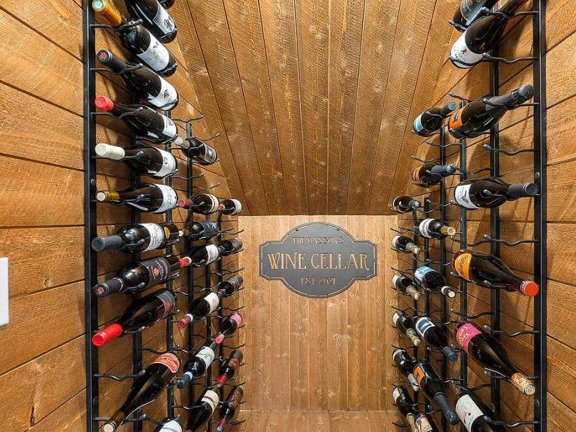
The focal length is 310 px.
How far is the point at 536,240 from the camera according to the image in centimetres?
80

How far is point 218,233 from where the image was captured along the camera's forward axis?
5.55ft

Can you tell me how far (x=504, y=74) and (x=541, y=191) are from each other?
43cm

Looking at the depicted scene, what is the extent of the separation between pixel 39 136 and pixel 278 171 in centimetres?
133

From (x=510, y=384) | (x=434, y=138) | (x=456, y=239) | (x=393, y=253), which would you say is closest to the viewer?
(x=510, y=384)

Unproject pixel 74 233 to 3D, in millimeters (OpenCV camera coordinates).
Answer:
(-563, 46, 885)

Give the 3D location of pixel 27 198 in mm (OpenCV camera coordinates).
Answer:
(-580, -39, 755)

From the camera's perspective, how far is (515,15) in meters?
0.81

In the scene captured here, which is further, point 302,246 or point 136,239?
point 302,246

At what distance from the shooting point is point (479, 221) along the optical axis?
112 cm

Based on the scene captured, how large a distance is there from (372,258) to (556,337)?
1439 mm

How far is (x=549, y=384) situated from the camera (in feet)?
2.61

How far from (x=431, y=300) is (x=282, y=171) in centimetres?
117

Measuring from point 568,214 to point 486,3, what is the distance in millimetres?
699

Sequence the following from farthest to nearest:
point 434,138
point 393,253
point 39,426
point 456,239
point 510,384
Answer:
point 393,253 > point 434,138 > point 456,239 > point 510,384 > point 39,426

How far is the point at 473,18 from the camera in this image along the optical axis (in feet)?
3.18

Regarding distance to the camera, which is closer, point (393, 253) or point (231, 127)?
point (231, 127)

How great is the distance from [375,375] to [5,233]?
2.19 metres

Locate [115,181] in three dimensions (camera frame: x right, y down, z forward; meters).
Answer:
(-0.54, -0.11, 1.03)

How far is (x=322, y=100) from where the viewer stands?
164cm

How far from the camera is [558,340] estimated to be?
76 centimetres

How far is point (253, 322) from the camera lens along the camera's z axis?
2.28 meters

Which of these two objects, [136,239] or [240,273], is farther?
[240,273]
